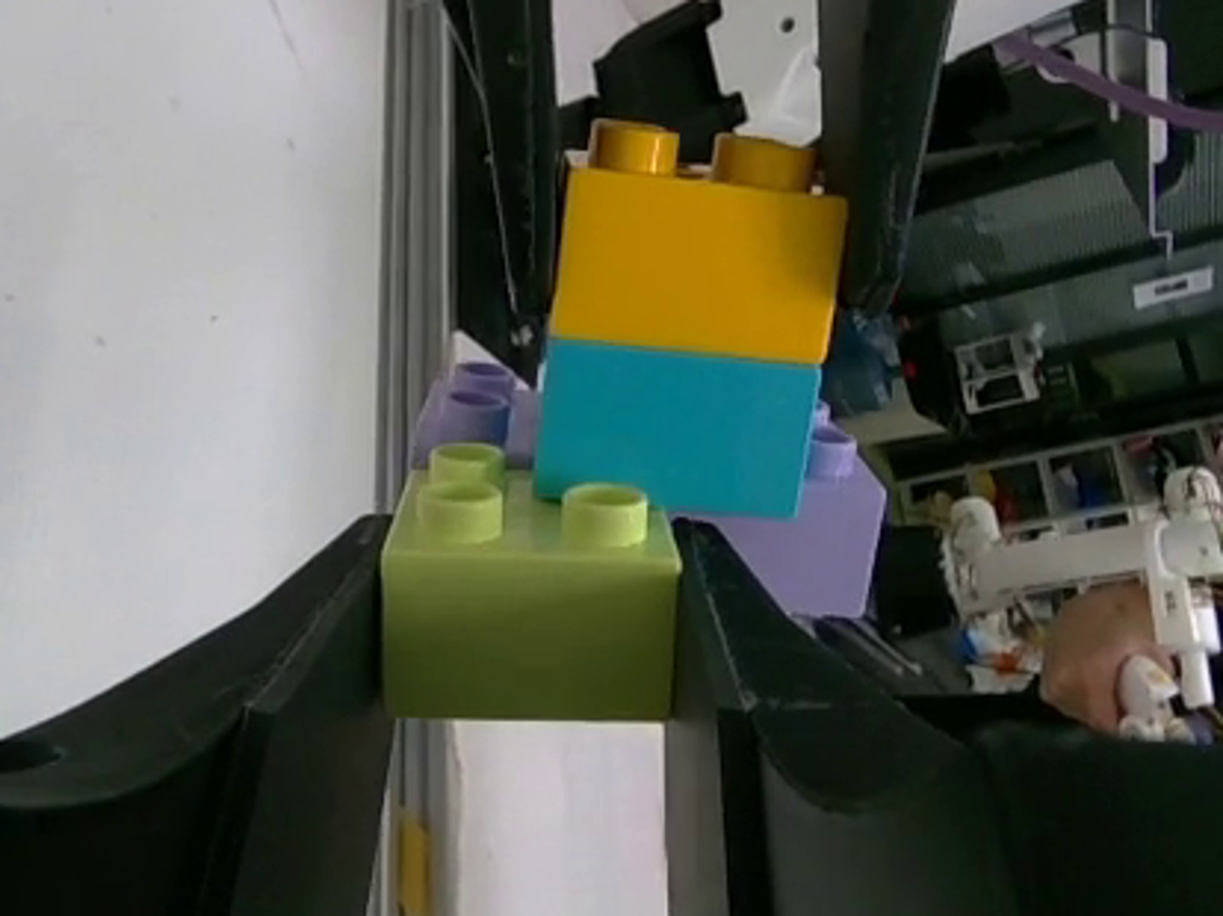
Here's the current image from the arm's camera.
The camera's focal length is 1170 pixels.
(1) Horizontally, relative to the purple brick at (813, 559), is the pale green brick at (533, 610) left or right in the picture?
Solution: left
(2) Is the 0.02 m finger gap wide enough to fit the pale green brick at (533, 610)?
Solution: no
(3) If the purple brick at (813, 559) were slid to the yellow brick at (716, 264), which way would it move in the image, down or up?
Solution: up
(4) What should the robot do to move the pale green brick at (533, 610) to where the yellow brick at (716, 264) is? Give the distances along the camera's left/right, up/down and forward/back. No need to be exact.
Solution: 0.02 m right, 0.04 m up, 0.01 m forward
